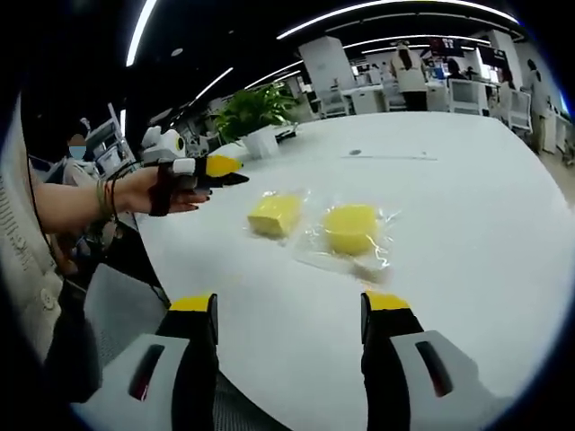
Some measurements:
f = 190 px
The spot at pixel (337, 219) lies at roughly 0.28 m from the camera.
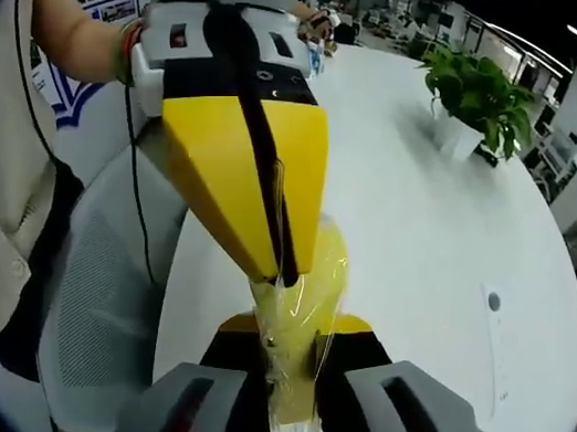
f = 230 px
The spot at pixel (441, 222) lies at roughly 0.42 m from the camera.
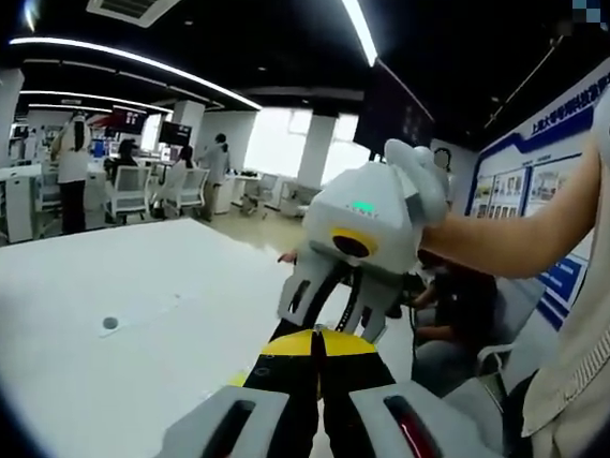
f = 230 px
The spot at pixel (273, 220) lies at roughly 4.77 m from the camera.
